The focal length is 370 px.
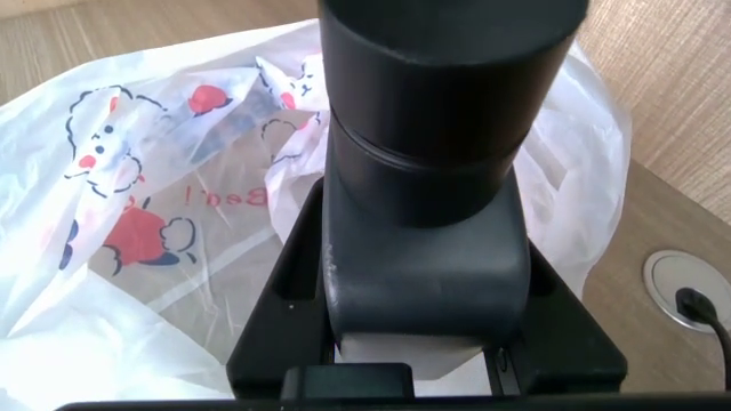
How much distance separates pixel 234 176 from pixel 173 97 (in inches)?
2.53

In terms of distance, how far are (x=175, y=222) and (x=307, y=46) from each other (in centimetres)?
14.4

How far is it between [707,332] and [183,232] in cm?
33.8

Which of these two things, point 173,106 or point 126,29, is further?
point 126,29

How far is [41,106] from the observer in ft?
0.678

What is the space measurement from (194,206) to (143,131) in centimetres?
5.7

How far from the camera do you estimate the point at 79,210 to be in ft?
0.664

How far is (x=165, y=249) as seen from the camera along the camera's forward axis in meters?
0.239

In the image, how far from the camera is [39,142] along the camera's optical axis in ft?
0.666

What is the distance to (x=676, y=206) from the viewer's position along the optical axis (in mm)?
273

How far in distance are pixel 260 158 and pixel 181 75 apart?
0.073 m

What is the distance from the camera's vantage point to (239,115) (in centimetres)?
26.1

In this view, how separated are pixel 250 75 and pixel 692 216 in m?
0.330

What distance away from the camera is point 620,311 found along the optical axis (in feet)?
0.767

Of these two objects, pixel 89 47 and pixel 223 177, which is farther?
pixel 89 47

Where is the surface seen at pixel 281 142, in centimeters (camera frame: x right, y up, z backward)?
(-6.1, 4.6, -27.5)

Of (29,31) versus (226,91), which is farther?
(29,31)

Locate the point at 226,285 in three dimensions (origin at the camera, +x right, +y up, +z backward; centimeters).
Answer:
(-8.3, -5.0, -22.3)

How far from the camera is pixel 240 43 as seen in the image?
24.2 cm

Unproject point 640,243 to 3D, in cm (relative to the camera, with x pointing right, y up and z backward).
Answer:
(19.5, -2.8, -26.0)

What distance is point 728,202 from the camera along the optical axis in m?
0.253
